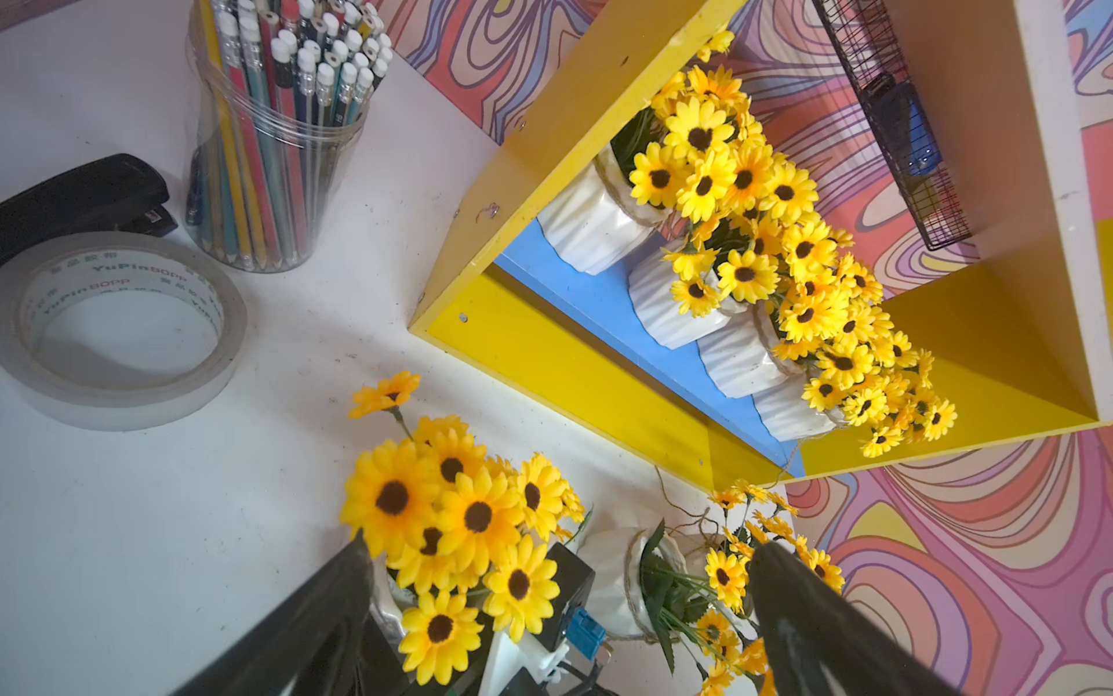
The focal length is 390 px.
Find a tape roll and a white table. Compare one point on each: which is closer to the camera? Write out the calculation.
Tape roll: pixel (129, 405), depth: about 20.2 cm
White table: pixel (151, 513), depth: about 22.3 cm
Comparison: 20.2 < 22.3
Answer: tape roll
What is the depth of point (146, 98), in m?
0.299
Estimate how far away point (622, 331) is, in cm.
35.0
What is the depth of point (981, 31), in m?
0.191
